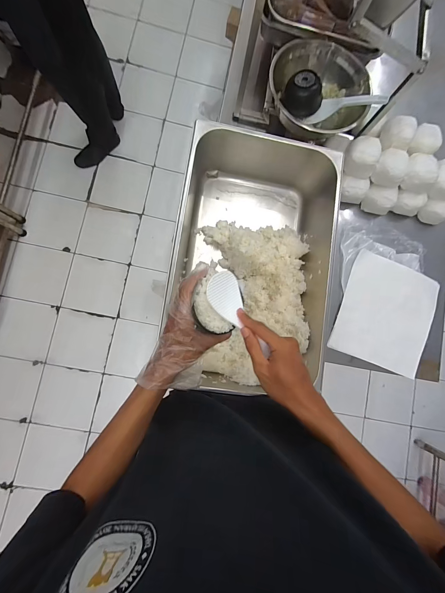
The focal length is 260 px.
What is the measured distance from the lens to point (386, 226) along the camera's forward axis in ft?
2.364

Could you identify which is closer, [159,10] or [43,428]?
[43,428]

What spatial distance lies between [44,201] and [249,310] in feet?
4.752

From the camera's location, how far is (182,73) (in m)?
1.628

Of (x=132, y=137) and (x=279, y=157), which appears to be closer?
(x=279, y=157)

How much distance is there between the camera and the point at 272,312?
57.7cm

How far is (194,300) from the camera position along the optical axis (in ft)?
1.195

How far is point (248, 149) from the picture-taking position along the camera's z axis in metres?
0.592

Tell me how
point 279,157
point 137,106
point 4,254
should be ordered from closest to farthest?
point 279,157, point 4,254, point 137,106

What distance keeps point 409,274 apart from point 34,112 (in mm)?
1936

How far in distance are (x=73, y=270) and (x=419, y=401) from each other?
2181mm

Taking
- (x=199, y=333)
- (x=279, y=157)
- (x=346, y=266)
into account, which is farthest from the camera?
(x=346, y=266)

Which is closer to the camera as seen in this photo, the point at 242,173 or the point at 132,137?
the point at 242,173

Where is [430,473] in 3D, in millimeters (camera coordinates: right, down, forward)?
(1129, 962, 1410)

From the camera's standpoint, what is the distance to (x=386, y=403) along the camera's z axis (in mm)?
1533

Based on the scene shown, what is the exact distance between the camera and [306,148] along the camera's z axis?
56.5 centimetres

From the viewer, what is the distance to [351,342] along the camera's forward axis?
662mm

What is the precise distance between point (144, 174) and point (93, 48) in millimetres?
561

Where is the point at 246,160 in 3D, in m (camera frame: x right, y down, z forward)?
(0.057, -0.322, 0.614)

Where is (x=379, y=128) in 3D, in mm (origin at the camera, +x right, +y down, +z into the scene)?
(412, -442, 680)

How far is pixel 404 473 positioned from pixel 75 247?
7.515 feet

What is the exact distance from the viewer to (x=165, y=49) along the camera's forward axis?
1.645 meters

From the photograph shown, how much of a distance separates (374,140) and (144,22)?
73.18 inches
